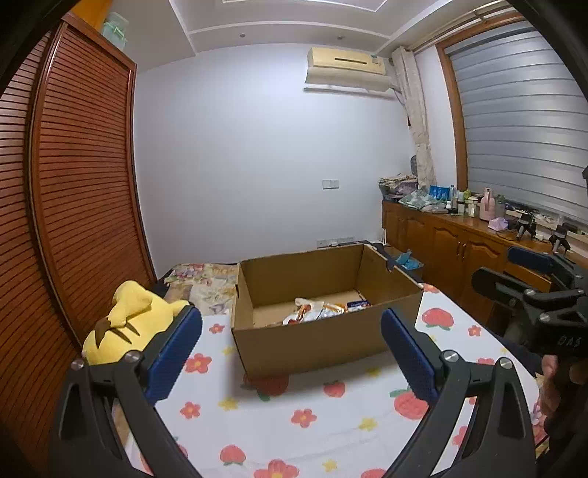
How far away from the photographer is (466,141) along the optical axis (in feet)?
4.54

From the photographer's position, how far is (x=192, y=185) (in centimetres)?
194.3

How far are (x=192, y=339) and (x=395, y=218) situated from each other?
7.478ft

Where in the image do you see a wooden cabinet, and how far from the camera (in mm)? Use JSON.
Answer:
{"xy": [459, 250], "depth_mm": 1262}

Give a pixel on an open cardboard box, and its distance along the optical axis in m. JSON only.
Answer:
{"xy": [312, 345], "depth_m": 0.308}

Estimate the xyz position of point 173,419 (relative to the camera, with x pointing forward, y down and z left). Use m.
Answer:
(0.232, 0.269, 0.182)

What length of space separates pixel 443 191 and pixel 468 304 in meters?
1.03

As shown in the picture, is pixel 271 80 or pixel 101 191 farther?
pixel 271 80

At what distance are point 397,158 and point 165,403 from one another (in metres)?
2.64

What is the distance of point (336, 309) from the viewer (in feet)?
1.51

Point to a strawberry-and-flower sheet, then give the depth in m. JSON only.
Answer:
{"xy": [294, 423], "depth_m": 0.243}

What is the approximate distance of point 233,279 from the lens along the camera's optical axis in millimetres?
1314

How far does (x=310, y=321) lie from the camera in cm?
28.9

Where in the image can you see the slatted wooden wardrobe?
(73, 220)

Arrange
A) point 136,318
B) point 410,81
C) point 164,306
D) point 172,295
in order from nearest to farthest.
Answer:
point 136,318, point 164,306, point 172,295, point 410,81

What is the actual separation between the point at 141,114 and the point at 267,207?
1673mm

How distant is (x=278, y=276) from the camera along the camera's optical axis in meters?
0.52

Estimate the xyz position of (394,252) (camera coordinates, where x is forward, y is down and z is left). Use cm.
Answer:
(204.2, 8.3, -99.8)

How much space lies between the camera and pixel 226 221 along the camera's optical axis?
2108 mm

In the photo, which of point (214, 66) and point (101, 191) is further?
point (214, 66)

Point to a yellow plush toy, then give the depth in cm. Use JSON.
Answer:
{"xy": [125, 323], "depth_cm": 50.1}

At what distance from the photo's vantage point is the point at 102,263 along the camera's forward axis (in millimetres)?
692
